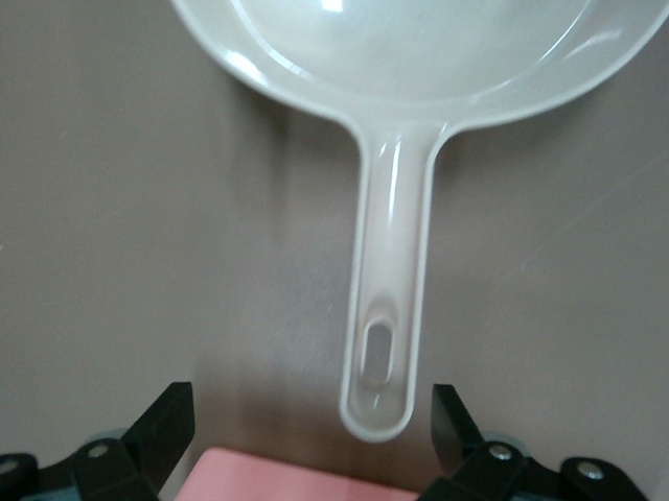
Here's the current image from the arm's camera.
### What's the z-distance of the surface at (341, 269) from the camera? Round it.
About 10 inches.

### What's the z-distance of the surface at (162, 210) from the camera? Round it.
About 10 inches.

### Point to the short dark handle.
I'd need a view that shows the short dark handle, and this one doesn't.

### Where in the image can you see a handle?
(389, 303)

